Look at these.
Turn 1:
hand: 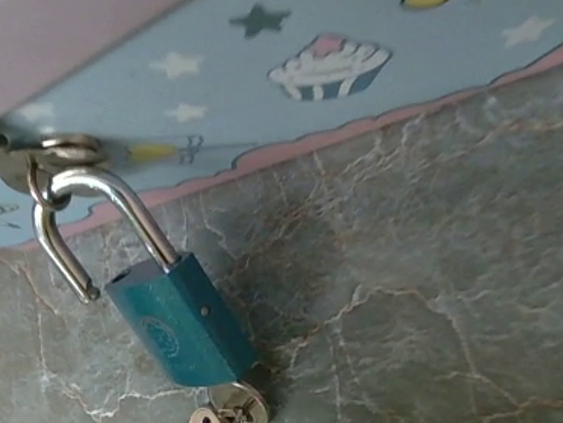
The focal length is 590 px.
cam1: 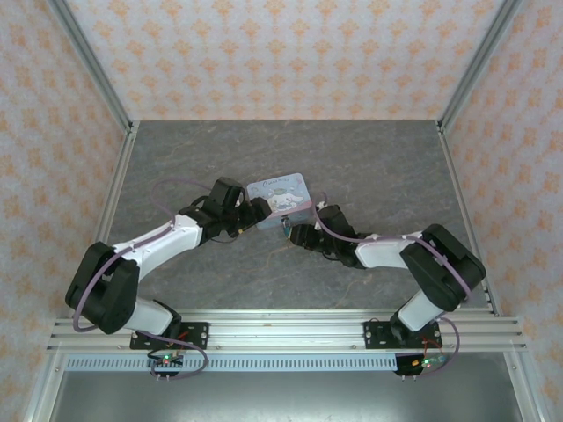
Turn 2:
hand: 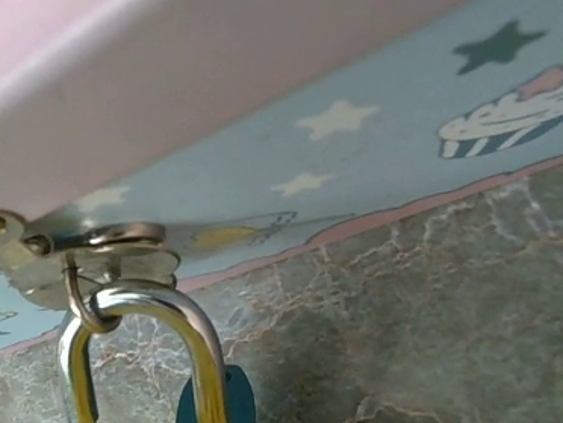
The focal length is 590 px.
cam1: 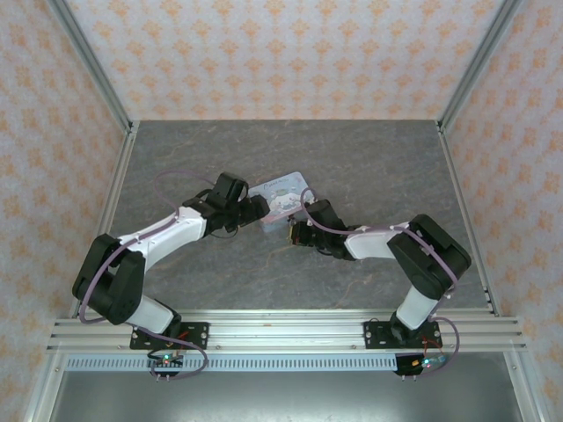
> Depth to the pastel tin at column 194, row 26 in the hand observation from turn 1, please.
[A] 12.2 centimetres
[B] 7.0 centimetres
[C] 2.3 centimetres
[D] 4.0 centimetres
[B]
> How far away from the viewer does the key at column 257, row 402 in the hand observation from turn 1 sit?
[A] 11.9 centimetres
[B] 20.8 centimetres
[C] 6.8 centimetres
[A]
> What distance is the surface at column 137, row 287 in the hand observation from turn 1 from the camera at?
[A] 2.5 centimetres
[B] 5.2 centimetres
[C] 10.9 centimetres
[C]
